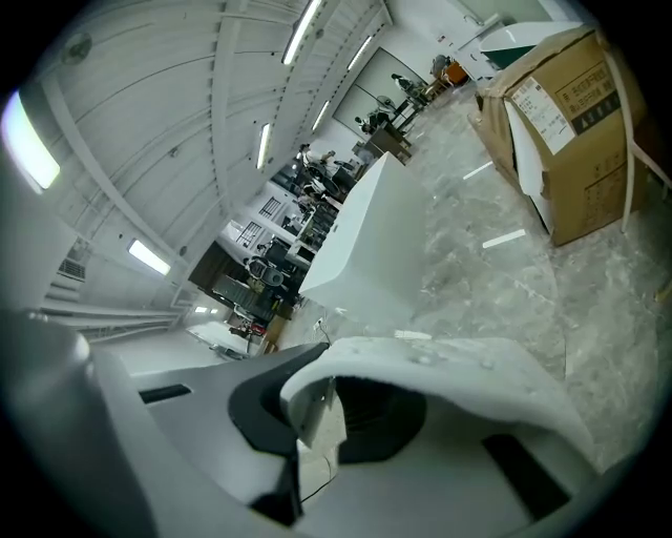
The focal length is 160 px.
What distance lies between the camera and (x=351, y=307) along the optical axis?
3.736ft

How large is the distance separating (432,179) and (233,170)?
4008 mm

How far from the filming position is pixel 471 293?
2.207 ft

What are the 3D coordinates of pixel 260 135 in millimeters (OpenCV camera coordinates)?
(-1555, -2788, 2583)

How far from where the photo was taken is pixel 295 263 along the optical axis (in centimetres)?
432.2

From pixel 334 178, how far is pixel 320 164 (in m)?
0.393

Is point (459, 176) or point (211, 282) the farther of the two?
point (211, 282)

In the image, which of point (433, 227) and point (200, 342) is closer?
point (433, 227)

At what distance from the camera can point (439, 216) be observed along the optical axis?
1.169m

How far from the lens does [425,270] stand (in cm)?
104.1

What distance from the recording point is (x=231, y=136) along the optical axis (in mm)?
2177

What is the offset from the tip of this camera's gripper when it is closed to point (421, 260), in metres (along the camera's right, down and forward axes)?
(0.647, -0.108, 0.982)

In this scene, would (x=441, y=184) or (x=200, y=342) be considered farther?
(x=200, y=342)

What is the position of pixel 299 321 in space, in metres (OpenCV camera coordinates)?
(-0.666, 1.014, 2.888)

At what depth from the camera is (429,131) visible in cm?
227.9

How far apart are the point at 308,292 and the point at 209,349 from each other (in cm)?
448.8

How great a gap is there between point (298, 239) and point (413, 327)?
3931 mm

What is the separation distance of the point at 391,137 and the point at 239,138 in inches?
117.12

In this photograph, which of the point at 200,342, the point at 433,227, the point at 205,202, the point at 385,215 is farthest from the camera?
the point at 200,342

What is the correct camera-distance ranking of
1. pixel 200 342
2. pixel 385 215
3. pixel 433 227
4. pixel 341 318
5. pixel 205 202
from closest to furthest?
pixel 385 215 < pixel 433 227 < pixel 341 318 < pixel 205 202 < pixel 200 342

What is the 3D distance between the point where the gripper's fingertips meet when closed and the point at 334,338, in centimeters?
162.4

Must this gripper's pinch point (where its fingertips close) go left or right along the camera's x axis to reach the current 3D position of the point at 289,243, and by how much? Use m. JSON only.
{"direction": "left", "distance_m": 1.364}

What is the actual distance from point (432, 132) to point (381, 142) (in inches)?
40.99

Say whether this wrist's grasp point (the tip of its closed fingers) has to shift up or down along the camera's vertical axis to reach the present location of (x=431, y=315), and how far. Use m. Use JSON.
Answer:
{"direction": "down", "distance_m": 0.231}

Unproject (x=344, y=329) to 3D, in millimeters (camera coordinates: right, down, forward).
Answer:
(99, 617, 1519)

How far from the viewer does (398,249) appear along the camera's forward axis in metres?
0.976

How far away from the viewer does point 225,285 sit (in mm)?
3717
